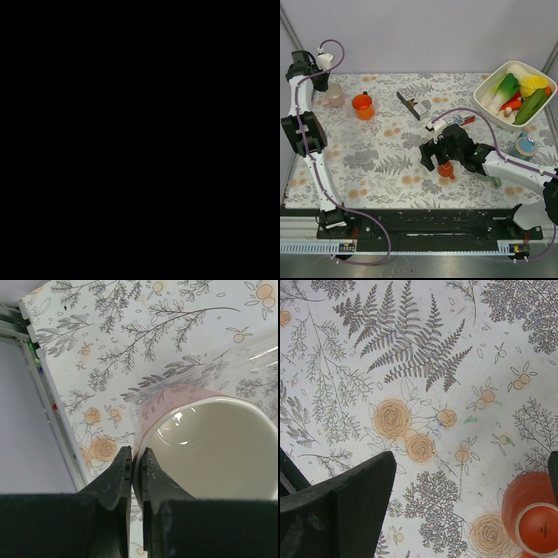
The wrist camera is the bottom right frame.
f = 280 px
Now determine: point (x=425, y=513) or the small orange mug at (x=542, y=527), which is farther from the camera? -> point (x=425, y=513)
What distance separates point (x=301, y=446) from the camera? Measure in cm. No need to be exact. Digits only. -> 32
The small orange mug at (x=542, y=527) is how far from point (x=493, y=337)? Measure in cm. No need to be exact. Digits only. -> 17
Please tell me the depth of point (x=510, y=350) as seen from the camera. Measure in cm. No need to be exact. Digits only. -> 24
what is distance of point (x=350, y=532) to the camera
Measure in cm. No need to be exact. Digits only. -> 10
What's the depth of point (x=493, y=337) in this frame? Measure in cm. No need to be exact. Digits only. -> 25
